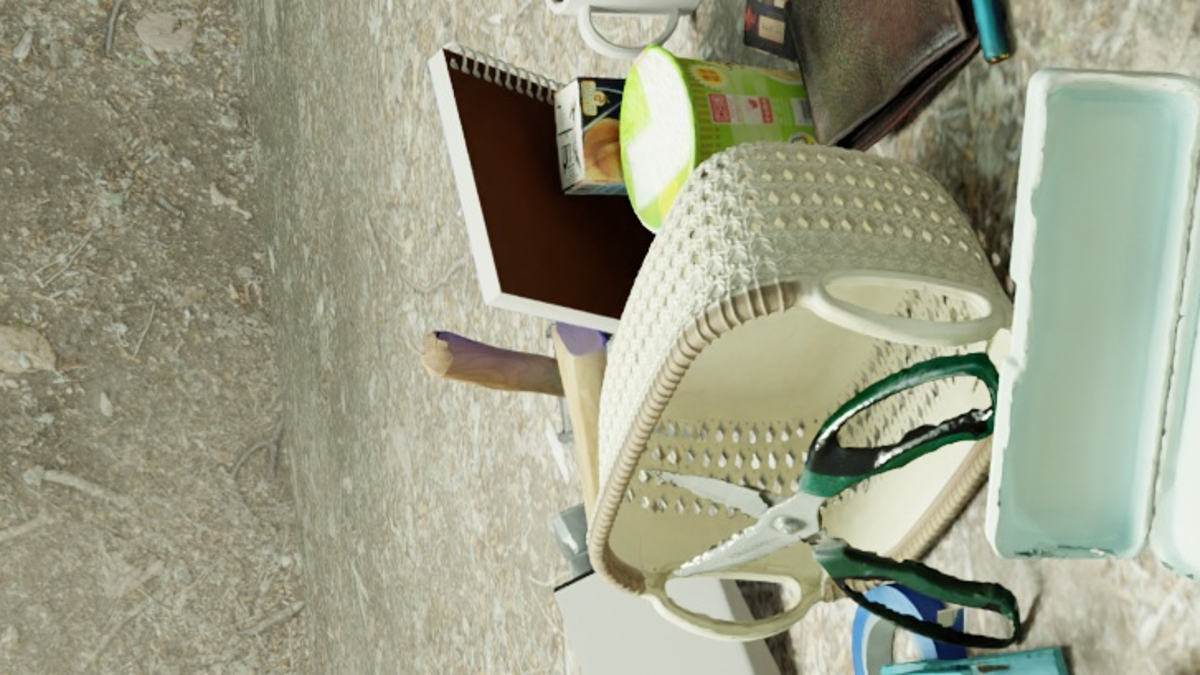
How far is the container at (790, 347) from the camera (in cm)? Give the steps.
Edges: (774, 142), (774, 636)
Physical span ≈ 24.0 cm
Apparent span = 636 - 142 = 494 px
Focal length ≈ 1510 px
Distance from the camera = focal length * physical span / apparent span = 1510 * 24.0 / 494 = 73.4 cm
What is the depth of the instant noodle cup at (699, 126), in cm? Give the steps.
Edges: (618, 138), (818, 138)
Physical span ≈ 10.9 cm
Apparent span = 818 - 618 = 200 px
Distance from the camera = focal length * physical span / apparent span = 1510 * 10.9 / 200 = 82.3 cm
